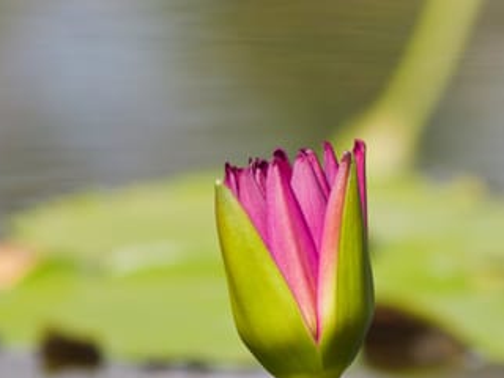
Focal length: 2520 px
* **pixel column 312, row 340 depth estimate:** 668 millimetres.
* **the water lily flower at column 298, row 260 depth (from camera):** 667 millimetres.
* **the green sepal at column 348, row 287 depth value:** 668 millimetres.
